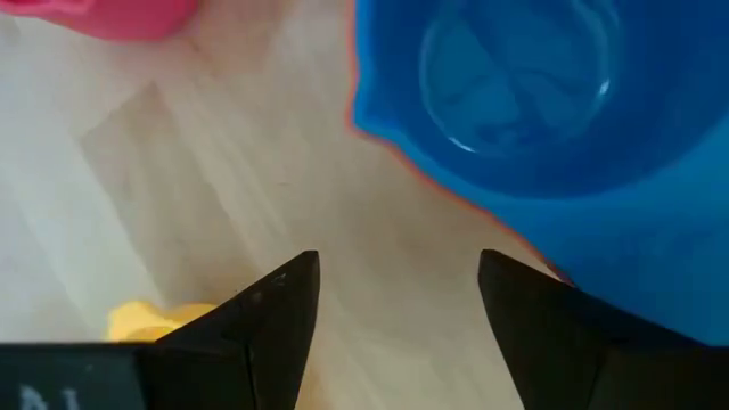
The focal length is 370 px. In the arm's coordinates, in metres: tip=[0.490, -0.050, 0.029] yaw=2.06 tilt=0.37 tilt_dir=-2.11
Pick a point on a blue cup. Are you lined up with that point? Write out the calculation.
Blue cup: pixel (548, 101)
Spot straight below the gripper: (409, 259)
Error right in the image ≈ 0.043 m
Error up in the image ≈ 0.051 m
Image right, in the arm's axes = (cos(yaw), sin(yaw)) = (cos(2.06), sin(2.06)) = (-0.470, 0.883)
Image up, in the arm's axes = (-sin(yaw), cos(yaw)) = (-0.883, -0.470)
Move = error right × image right + error up × image up = 0.043 × (-0.470, 0.883) + 0.051 × (-0.883, -0.470) = (-0.065, 0.014) m
Goal = tip + move = (0.490, -0.050) + (-0.065, 0.014) = (0.425, -0.036) m
Distance to move = √((-0.065)² + 0.014²) = 0.066 m
Lined up (within 0.02 m)? 0.066 ≥ 0.02, so no
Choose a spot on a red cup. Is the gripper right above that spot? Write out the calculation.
Red cup: pixel (107, 18)
Spot straight below the gripper: (409, 259)
Error right in the image ≈ -0.095 m
Error up in the image ≈ 0.081 m
Image right, in the arm's axes = (cos(yaw), sin(yaw)) = (cos(2.06), sin(2.06)) = (-0.470, 0.883)
Image up, in the arm's axes = (-sin(yaw), cos(yaw)) = (-0.883, -0.470)
Move = error right × image right + error up × image up = -0.095 × (-0.470, 0.883) + 0.081 × (-0.883, -0.470) = (-0.027, -0.122) m
Goal = tip + move = (0.490, -0.050) + (-0.027, -0.122) = (0.463, -0.172) m
Distance to move = √((-0.027)² + (-0.122)²) = 0.125 m
Lined up (within 0.02 m)? 0.125 ≥ 0.02, so no
